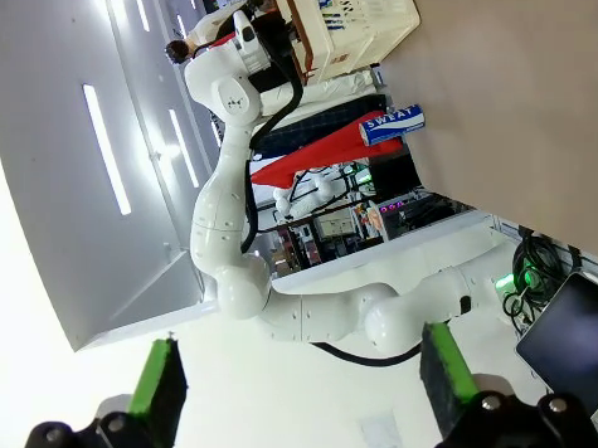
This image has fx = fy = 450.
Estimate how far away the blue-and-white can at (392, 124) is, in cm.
94.8
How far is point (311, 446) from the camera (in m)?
1.946
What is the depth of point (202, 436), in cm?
193.1
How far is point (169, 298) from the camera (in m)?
3.777
